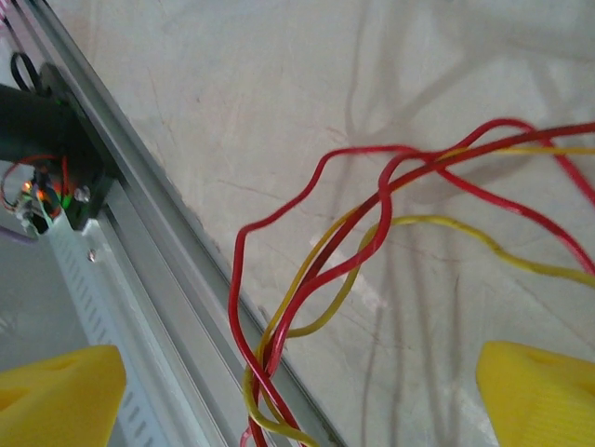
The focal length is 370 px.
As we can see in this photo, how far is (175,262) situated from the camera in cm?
22.7

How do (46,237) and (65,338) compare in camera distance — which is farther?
(46,237)

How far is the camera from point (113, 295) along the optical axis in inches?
10.55

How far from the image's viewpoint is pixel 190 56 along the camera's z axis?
9.47 inches

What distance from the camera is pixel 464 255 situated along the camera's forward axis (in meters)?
0.132

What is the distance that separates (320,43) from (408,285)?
0.122m

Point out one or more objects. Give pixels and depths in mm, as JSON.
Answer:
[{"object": "tabletop", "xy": [280, 93], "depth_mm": 191}]

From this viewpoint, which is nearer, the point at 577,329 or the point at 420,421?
the point at 577,329

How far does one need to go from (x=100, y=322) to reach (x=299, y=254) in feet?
0.634

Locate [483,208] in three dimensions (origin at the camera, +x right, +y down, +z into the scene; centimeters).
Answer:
(6.8, -0.6, 13.0)

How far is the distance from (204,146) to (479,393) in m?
0.187

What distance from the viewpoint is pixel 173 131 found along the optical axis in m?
0.244

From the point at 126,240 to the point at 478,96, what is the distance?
237 millimetres

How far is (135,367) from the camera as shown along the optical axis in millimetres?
246

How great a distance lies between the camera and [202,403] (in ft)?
0.672

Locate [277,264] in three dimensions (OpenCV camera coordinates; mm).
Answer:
(-8, 19, 182)

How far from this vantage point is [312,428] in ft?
0.528

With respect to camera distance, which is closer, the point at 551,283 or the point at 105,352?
the point at 105,352
